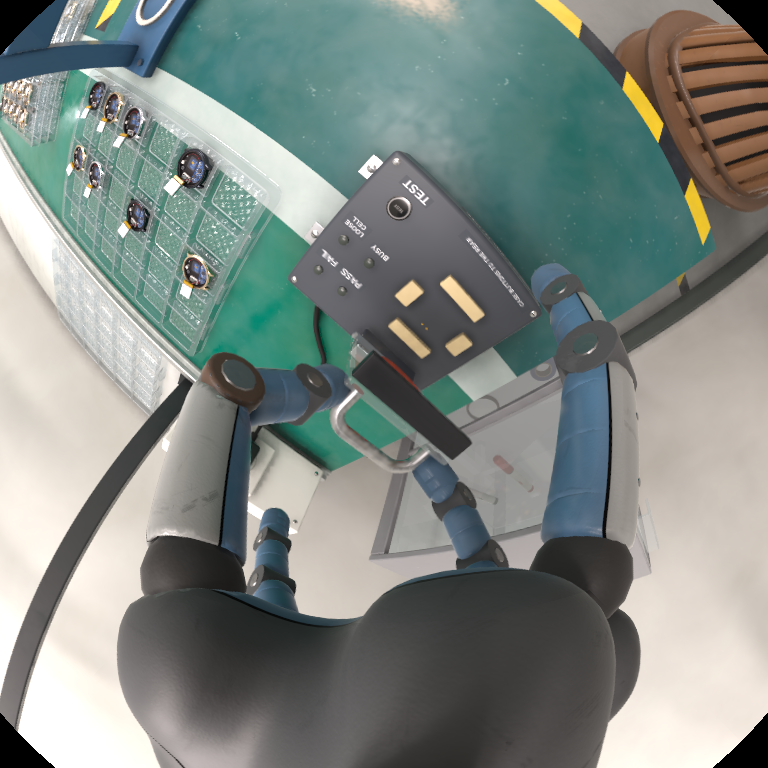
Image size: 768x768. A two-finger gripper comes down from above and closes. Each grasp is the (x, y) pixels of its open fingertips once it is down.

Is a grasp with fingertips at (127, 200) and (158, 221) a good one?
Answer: Yes

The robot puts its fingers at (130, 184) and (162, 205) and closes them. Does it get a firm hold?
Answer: No

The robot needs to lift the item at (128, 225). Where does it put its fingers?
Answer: [[128, 197], [150, 234]]

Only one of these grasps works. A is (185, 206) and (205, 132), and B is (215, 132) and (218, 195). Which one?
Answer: A

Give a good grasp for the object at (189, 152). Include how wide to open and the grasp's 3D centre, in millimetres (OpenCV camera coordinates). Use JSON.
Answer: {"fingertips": [[193, 137], [197, 198]], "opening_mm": 69, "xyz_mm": [-192, -220, 212]}

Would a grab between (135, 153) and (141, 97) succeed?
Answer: Yes

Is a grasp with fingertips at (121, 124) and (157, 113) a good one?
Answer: Yes

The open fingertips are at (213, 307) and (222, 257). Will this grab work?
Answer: No

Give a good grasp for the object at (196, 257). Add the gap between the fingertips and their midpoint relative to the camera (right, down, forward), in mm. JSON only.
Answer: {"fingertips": [[194, 295], [202, 245]], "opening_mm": 73, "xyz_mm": [-220, -133, 297]}

